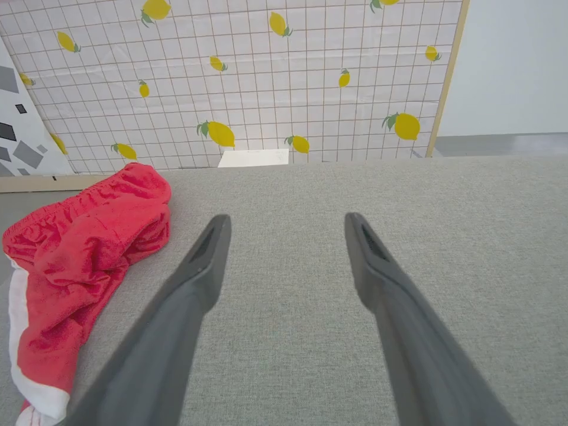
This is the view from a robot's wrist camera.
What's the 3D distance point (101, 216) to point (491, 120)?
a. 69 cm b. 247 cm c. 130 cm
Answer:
c
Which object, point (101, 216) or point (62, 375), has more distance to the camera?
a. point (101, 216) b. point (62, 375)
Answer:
a
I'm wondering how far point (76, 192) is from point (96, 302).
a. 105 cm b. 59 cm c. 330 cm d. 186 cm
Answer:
a
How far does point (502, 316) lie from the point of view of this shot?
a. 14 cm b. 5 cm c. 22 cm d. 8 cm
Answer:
c
